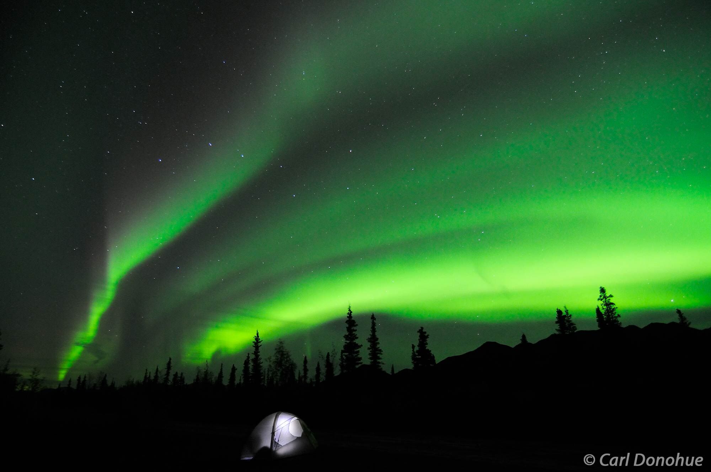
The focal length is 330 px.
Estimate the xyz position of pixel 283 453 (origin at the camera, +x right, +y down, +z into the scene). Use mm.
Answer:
(-2679, 8062, 12156)

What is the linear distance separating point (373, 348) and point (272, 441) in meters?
55.1

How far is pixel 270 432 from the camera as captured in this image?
1256cm

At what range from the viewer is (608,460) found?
9461 mm

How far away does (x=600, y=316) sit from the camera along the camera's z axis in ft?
205

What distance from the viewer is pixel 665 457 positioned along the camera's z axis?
9.45 metres

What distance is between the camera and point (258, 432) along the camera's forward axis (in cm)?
1276

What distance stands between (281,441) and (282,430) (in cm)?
36

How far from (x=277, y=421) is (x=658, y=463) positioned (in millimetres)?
12128

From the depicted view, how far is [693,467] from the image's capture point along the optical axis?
8.63 meters

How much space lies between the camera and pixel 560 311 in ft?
243

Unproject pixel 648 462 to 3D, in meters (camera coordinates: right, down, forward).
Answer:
(8.27, 6.38, 9.25)

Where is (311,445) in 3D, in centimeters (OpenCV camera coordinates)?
(-173, 836, 1308)

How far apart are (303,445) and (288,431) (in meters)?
0.78

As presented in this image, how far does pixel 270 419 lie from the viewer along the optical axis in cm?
1314

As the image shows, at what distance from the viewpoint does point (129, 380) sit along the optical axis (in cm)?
6438
